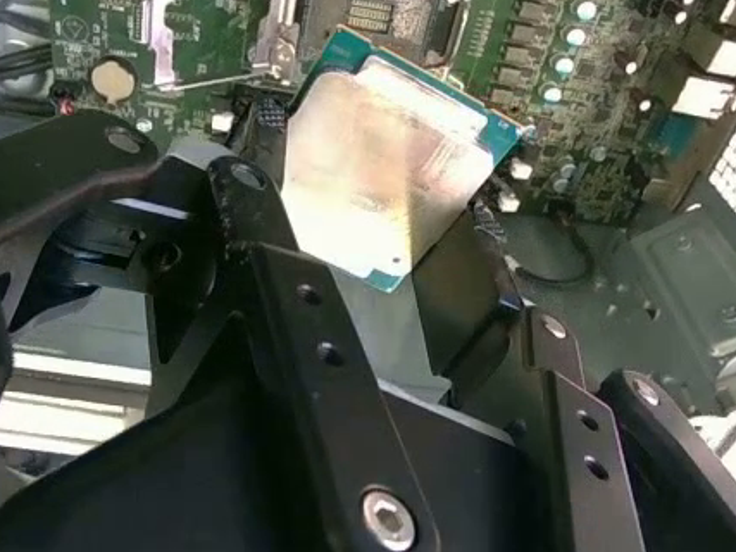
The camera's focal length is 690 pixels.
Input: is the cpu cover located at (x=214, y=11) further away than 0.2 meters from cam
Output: yep
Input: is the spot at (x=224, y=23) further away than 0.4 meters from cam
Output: nope
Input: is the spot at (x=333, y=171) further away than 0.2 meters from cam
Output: nope
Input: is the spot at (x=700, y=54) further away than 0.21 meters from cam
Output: yep
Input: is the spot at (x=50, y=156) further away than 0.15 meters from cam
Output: nope
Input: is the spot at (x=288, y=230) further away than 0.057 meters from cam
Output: yep
